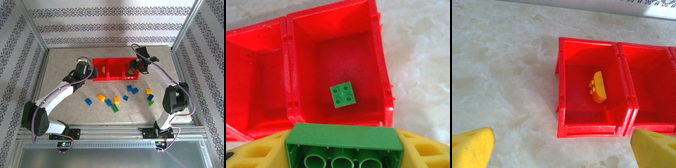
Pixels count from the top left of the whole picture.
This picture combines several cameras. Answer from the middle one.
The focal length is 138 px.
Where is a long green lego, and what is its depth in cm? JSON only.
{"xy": [343, 137], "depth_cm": 7.3}
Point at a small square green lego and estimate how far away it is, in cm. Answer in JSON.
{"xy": [343, 94], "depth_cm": 20.0}
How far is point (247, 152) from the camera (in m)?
0.066
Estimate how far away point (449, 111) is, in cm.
20.6
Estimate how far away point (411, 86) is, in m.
0.220
